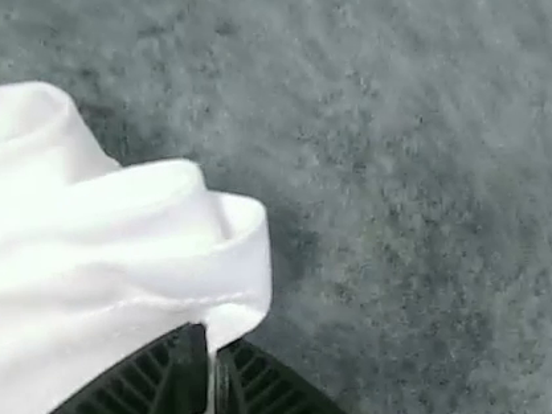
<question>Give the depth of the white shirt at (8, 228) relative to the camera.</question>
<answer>Around 4.6 in</answer>
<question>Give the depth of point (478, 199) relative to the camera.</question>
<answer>Around 6.4 in</answer>
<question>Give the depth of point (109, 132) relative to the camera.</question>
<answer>Around 5.3 in</answer>
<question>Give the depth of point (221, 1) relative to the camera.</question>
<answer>Around 5.6 in</answer>
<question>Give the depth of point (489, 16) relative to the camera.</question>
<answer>Around 6.5 in</answer>
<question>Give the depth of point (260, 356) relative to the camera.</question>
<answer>Around 4.6 in</answer>
